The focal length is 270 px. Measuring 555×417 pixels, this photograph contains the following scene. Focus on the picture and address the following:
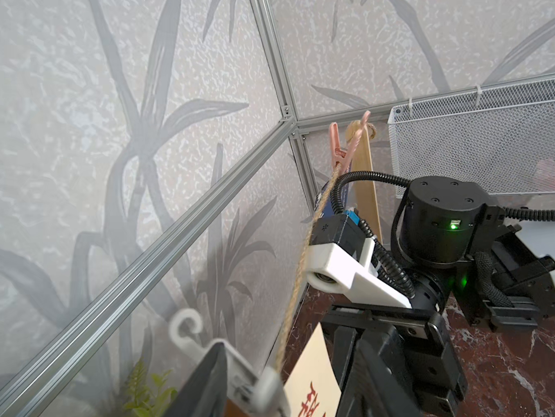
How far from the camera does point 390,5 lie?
540mm

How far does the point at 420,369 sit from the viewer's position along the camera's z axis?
20.2 cm

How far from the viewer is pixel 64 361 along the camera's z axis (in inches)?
11.70

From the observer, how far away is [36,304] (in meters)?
0.304

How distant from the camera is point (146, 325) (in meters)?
0.412

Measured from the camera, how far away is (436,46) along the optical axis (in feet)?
1.790

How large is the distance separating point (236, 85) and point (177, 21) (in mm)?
157

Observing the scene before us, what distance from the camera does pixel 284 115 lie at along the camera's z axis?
2.430 ft

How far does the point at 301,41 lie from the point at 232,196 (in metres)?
0.403

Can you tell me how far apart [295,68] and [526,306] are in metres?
0.641

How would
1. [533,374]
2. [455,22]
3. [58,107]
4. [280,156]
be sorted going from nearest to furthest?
[58,107], [533,374], [455,22], [280,156]

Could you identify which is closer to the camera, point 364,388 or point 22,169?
point 364,388

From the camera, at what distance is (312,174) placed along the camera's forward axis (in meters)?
0.838

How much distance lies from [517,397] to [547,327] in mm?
155

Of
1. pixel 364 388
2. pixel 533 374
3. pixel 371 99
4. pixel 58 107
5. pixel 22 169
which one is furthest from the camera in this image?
pixel 371 99

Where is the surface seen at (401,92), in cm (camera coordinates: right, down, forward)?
(29.1, -25.3, 62.0)

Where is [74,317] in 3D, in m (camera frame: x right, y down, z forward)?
(-0.233, 0.117, 0.335)

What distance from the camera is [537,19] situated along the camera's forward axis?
1.516ft

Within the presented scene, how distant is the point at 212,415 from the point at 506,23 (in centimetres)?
71.0

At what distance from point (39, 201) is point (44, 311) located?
0.110 m

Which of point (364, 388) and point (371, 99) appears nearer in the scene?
point (364, 388)

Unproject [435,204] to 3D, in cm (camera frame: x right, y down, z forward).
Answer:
(13.0, -0.3, 22.0)

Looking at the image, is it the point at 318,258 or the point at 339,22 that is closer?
the point at 318,258
